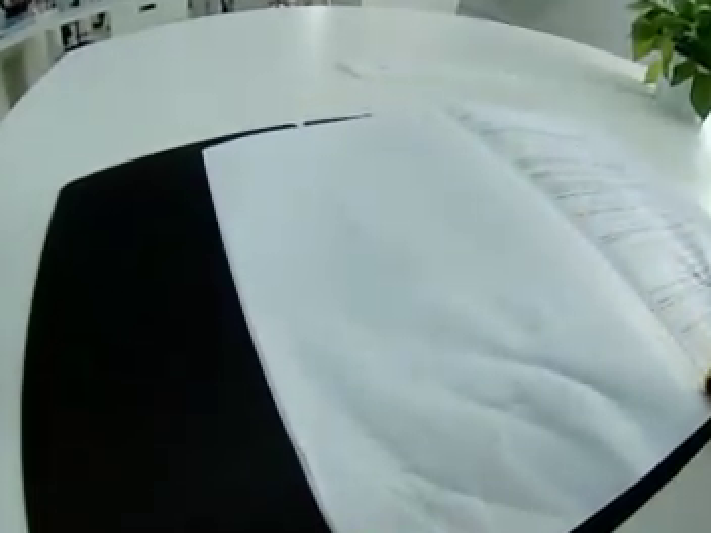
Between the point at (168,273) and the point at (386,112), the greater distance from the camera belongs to the point at (386,112).
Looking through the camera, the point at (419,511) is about 4.5 inches away.
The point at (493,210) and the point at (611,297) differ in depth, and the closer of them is the point at (611,297).
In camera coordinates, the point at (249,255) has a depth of 7.9 inches.
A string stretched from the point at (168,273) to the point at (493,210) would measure 6.9 inches.
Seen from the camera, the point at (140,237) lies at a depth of 8.3 inches.
